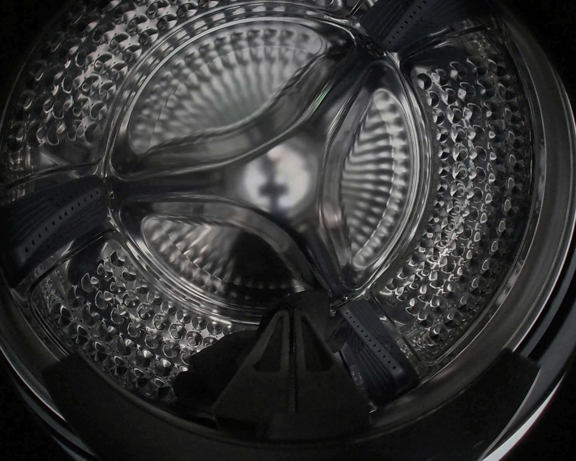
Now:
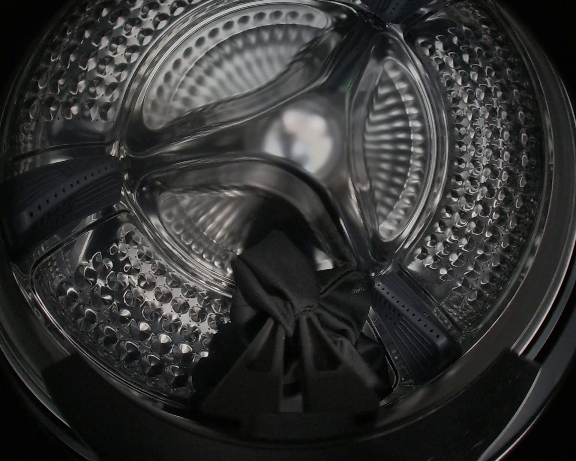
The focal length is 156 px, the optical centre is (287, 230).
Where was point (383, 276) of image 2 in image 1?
[353, 303]
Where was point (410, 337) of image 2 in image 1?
[370, 364]
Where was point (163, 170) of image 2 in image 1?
[147, 197]
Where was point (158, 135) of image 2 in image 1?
[142, 159]
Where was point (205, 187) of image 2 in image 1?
[186, 216]
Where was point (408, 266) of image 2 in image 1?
[379, 294]
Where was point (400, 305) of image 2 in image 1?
[364, 334]
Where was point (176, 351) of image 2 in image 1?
[158, 365]
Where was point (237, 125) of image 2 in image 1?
[217, 166]
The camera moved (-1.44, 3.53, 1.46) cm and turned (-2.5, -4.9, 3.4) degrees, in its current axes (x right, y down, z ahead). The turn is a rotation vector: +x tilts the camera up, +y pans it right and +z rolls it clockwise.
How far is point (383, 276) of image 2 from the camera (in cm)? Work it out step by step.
Same point in image 1: (353, 303)
Lens distortion: too large to triangulate
Estimated depth ~ 23.4 cm
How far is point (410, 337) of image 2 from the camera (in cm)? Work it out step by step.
Same point in image 1: (370, 364)
Lens distortion: too large to triangulate
Estimated depth ~ 13.0 cm
